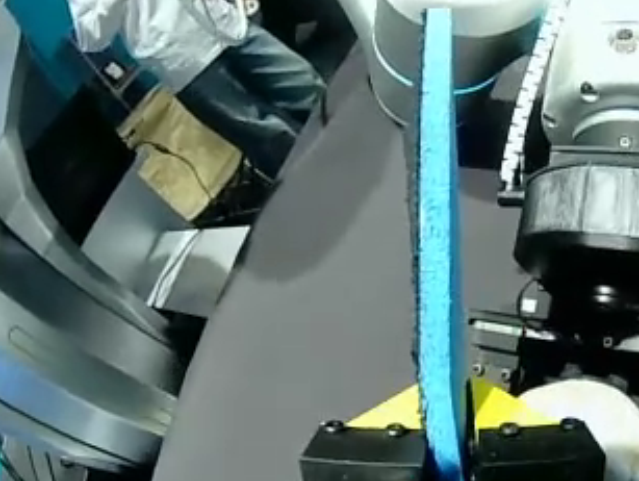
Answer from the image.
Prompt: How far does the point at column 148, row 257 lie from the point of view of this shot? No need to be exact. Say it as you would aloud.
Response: One hundred eighteen centimetres.

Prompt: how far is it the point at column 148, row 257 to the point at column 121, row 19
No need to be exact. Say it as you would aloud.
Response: Sixty-nine centimetres.

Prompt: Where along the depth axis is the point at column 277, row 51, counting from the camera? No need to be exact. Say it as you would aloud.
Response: One hundred forty-one centimetres.

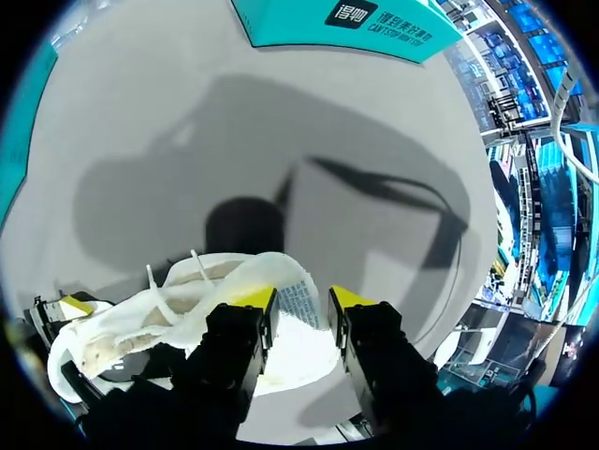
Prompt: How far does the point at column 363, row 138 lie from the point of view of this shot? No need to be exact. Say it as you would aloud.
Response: Twenty-two centimetres.

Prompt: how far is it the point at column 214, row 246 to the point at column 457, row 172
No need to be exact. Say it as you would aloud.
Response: Forty-two centimetres.

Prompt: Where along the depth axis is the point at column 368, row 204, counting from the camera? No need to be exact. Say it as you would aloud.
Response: Twenty-two centimetres.

